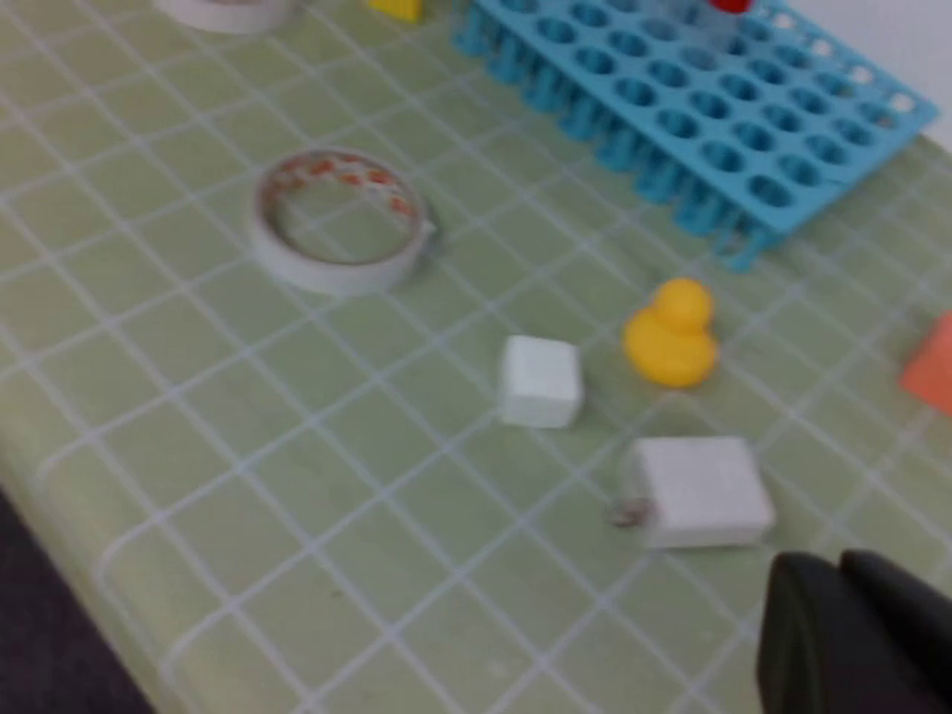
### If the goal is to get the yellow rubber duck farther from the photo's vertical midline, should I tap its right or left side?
left

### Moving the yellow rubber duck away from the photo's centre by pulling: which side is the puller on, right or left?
right

